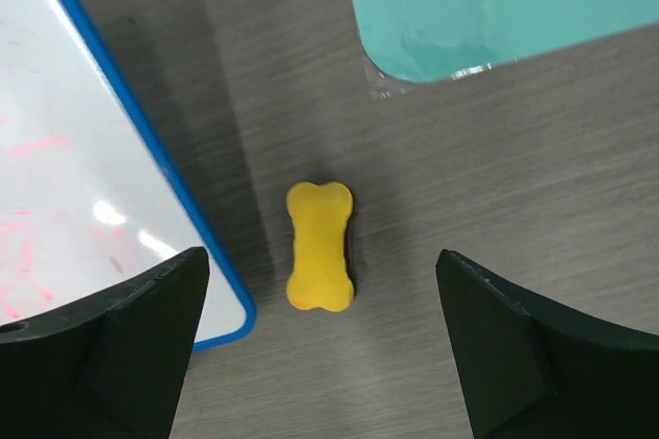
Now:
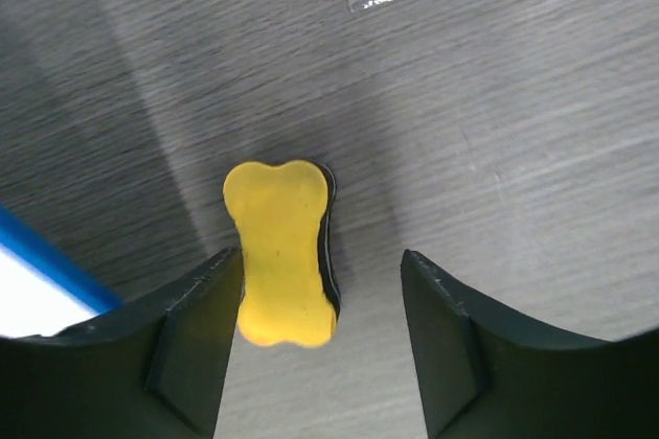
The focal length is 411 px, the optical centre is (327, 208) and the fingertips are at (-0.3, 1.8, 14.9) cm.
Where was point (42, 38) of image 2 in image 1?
[191, 110]
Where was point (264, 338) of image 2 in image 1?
[304, 304]
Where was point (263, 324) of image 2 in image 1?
[304, 294]
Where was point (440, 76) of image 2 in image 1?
[426, 138]
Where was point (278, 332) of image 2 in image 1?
[314, 301]
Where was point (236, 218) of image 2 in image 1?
[294, 216]
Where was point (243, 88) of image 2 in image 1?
[304, 141]
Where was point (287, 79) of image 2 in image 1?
[331, 137]
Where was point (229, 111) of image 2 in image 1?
[294, 155]
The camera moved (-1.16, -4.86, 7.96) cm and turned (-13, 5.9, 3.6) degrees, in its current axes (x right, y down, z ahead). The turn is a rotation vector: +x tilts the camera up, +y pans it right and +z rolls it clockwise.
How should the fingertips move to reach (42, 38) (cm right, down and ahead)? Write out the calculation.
In image 1: (191, 110)
Lens distortion: small
Without the rotation = (191, 110) rotated by (13, -5.9, -3.6) degrees = (118, 9)
Shift in x = 118 - 42 = 76 px
Pixels from centre = 118 - 327 = -209 px
Depth = (focal length × move right - pixels from centre × move ahead) / shift = (411 × (-1.16) - (-209) × 7.96) / 76 = (-476.76 - (-1663.64)) / 76 = 1186.88 / 76 = 15.6 cm
Right of the camera ≈ -11.0 cm
Down from the camera ≈ -6.5 cm
Offset = (right, down, depth) - fingertips = (-11.0, -6.5, 15.6) - (-0.3, 1.8, 14.9) = (-10.7, -8.3, 0.7) cm
If I closed now, would that point be between the fingertips? no
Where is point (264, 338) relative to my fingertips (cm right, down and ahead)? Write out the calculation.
In image 1: (304, 304)
Lens distortion: small
Without the rotation = (304, 304) rotated by (13, -5.9, -3.6) degrees = (265, 212)
Shift in y = 212 - 338 = -126 px
Pixels from centre = 212 - 208 = 4 px
Depth = (focal length × move down - pixels from centre × move ahead) / shift = (411 × (-4.86) - 4 × 7.96) / (-126) = (-1997.46 - 31.84) / (-126) = -2029.3 / (-126) = 16.1 cm
Right of the camera = (x - centre x) × depth / focal length = (264 - 327) × 16.1 / 411 = -2.5 cm
Down from the camera = (y - centre y) × depth / focal length = (338 - 208) × 16.1 / 411 = 5.1 cm
Offset = (right, down, depth) - fingertips = (-2.5, 5.1, 16.1) - (-0.3, 1.8, 14.9) = (-2.2, 3.3, 1.2) cm
If I closed now, would that point be between the fingertips? no
